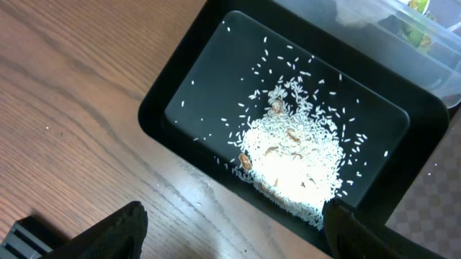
In this image, is the black tray @ (377,198) less than 0.1 m from the tips of the fingers? Answer yes or no.
no
